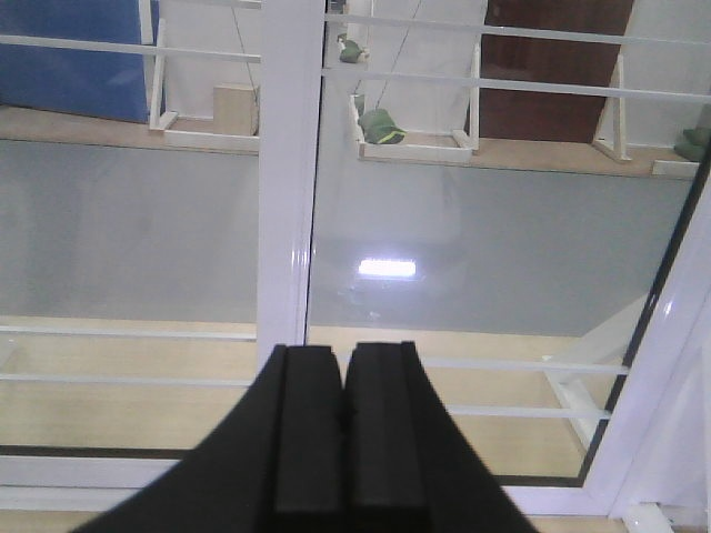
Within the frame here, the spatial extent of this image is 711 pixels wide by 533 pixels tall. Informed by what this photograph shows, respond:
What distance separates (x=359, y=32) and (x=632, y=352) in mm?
718

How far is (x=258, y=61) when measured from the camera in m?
0.726

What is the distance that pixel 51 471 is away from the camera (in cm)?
107.3

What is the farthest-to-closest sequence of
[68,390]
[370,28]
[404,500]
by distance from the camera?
[68,390], [370,28], [404,500]

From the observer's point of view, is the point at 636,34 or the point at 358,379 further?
the point at 636,34

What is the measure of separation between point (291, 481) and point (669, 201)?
929mm

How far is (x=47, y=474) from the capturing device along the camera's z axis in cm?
107.3

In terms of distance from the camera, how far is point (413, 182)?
0.815 metres

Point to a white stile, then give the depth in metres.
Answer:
(286, 201), 0.799 metres

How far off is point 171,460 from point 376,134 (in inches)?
29.71

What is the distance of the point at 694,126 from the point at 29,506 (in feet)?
4.317

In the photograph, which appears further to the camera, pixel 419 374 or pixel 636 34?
pixel 636 34

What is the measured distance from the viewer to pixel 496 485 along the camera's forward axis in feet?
0.246

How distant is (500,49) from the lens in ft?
2.373

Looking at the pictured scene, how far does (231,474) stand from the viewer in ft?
0.240

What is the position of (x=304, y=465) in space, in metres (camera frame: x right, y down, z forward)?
(-0.005, 0.032, 0.077)

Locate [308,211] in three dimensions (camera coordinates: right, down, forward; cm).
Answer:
(-5.0, -4.4, 80.3)

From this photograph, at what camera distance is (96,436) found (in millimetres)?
1067
